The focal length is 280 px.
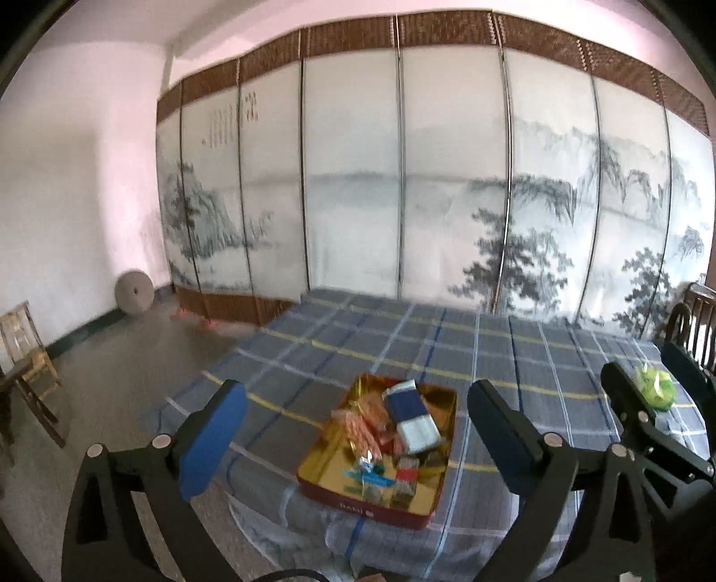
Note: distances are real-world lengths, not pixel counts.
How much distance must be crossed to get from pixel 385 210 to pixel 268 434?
3.662 ft

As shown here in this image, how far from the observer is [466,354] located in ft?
1.978

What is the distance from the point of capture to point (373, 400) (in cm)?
42.9

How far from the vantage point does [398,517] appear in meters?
0.242

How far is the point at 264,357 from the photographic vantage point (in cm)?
59.4

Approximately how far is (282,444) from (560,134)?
1.456 m

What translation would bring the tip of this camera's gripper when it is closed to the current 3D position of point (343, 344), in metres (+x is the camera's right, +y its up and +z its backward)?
(-0.031, -0.060, -0.522)

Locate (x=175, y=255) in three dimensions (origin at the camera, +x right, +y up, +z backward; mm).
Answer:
(-1487, 400, -1876)

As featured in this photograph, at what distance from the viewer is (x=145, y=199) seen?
84.26 inches

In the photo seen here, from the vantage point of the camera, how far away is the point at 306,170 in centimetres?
126.9

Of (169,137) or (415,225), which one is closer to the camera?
(415,225)

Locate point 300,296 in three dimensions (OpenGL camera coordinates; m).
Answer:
(-0.334, 0.045, -1.596)

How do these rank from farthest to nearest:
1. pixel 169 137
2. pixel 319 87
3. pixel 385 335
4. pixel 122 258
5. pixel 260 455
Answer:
pixel 122 258 → pixel 169 137 → pixel 319 87 → pixel 385 335 → pixel 260 455

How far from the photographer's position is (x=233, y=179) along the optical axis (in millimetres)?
1460

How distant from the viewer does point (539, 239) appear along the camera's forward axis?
1015mm

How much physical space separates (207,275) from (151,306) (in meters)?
1.293

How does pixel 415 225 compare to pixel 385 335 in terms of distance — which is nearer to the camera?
pixel 385 335

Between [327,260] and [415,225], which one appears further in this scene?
[327,260]

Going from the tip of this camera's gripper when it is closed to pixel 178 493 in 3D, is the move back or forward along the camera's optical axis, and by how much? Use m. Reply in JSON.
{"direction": "back", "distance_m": 0.086}

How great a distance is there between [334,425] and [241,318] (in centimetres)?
169.6

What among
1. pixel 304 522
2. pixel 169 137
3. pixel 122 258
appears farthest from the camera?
pixel 122 258

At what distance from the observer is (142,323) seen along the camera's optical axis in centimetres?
205.1

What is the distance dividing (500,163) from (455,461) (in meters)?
1.131

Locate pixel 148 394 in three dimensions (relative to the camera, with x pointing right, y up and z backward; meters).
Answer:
(-1.276, -0.552, -1.262)

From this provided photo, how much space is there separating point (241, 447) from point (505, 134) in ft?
4.448

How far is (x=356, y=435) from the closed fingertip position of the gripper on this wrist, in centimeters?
26.9

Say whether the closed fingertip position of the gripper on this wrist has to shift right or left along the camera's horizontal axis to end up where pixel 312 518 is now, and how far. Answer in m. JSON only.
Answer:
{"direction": "left", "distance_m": 0.056}
